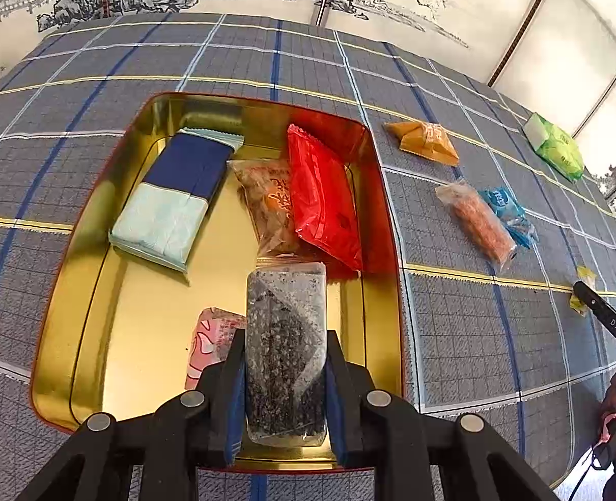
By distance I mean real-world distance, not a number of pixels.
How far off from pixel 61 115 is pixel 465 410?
18.23 inches

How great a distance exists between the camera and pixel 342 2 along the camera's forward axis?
541 millimetres

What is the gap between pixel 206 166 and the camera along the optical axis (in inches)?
8.54

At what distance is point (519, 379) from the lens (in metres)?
0.21

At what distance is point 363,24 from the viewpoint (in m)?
0.59

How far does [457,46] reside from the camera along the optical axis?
1.979 feet

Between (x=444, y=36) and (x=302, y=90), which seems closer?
(x=302, y=90)

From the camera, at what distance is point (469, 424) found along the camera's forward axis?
0.207 feet

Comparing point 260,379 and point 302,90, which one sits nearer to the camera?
point 260,379

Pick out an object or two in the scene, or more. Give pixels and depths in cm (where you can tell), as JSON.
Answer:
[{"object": "pink packet", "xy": [213, 336], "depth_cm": 14.1}, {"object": "plaid tablecloth", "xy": [34, 199], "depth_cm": 18.2}, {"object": "blue-and-white packet", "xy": [172, 199], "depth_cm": 19.3}, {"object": "red packet", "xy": [325, 199], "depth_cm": 20.3}, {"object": "clear orange-printed packet", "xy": [269, 204]}, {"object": "clear speckled dark packet", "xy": [286, 351]}]

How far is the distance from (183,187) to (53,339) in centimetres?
13.0

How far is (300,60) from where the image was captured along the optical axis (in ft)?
1.25

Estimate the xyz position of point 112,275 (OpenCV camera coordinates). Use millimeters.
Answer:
(-126, 16, 174)

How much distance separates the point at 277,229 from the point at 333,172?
7.0 cm

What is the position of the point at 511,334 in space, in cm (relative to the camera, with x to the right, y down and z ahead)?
(18.4, 7.3, 23.0)

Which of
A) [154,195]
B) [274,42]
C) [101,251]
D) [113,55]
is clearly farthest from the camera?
[274,42]

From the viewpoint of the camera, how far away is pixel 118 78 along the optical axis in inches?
11.14

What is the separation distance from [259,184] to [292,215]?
0.03 metres
